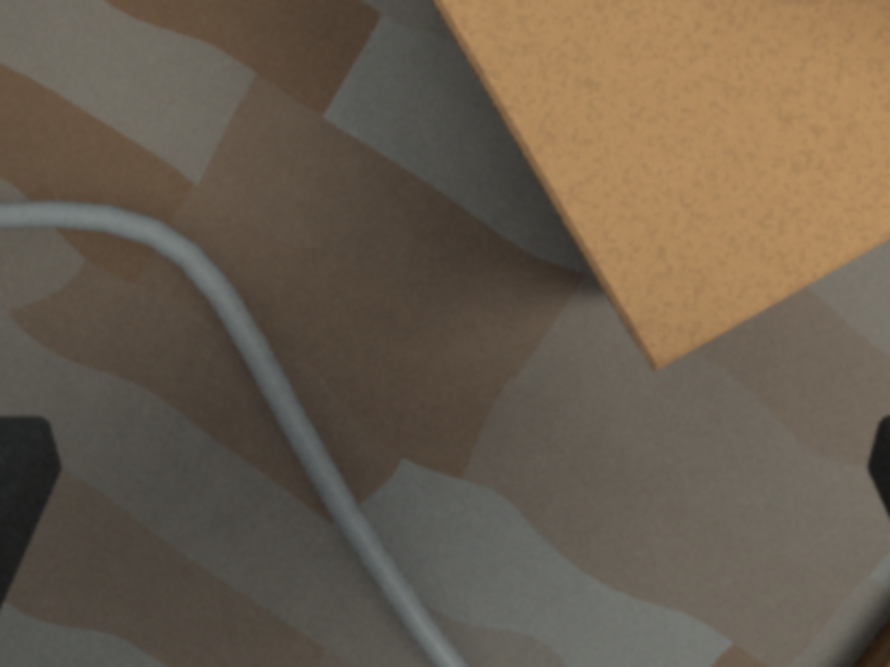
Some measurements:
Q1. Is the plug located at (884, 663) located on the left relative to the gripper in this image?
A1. No

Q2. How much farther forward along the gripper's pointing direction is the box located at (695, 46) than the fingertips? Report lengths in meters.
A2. Only counting the approach direction, the box located at (695, 46) is forward of the fingertip plane by 0.035 meters.

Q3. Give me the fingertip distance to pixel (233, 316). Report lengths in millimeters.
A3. Distance from the claw tips to pixel (233, 316) is estimated at 90 millimeters.

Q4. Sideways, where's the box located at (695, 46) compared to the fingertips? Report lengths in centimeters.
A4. In the left-right direction, the box located at (695, 46) is displaced from the claw by 2.7 centimeters right.

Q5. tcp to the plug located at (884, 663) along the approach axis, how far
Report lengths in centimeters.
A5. In the pointing direction, the distance still to close between the jaws and the plug located at (884, 663) is 3.6 centimeters.

